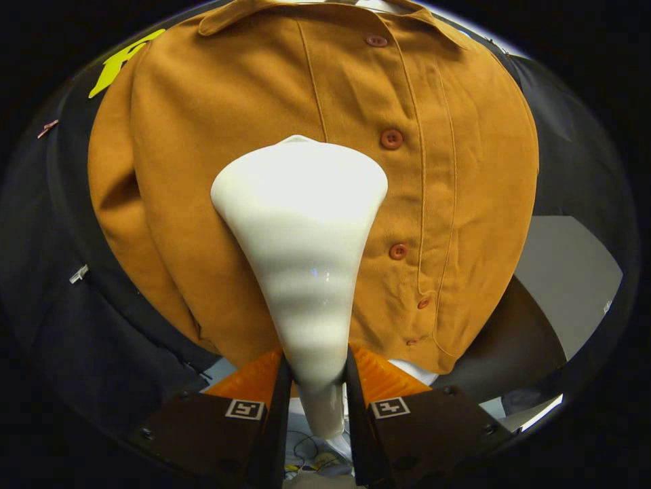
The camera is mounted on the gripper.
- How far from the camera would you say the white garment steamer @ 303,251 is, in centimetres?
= 10.9
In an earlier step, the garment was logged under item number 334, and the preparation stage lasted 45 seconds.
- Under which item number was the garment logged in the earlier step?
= Item number 334
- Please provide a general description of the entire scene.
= A wide-angle camera looks past two gripper jaws that hold a flared, glossy white object in front of an orange-brown buttoned garment. Dark fabric is visible to the left of the garment, and a grey panel is visible to the right. Each side of the gripper bears a small black-and-white square marker.
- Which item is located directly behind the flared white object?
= The orange-brown buttoned garment
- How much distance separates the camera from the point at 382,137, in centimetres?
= 13.0
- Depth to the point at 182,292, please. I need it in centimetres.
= 15.4
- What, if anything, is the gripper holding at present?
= The gripper is holding a glossy white object that is narrow at the jaws and flares out to a wide, rounded end.
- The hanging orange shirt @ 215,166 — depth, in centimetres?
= 11.6
